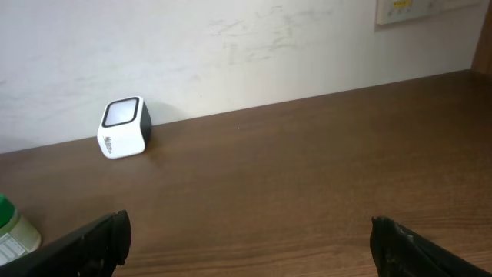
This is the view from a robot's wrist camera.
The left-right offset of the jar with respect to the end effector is 28.3 cm left.
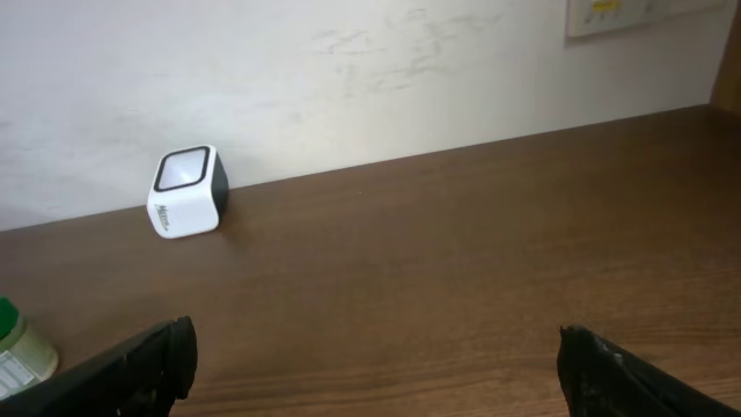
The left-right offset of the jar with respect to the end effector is 28.2 cm left.
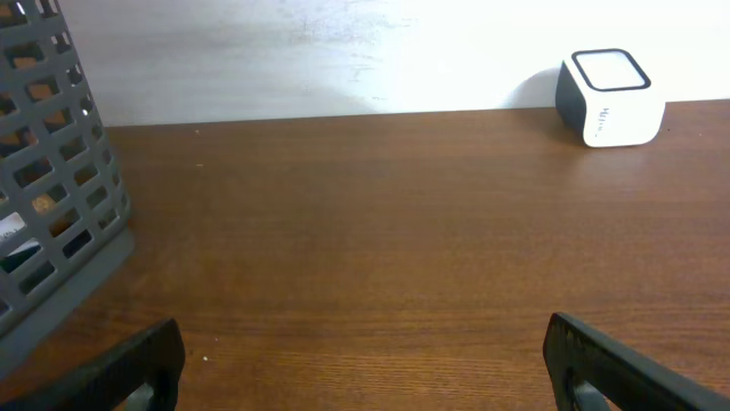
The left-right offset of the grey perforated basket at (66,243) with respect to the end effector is 23.1 cm left.
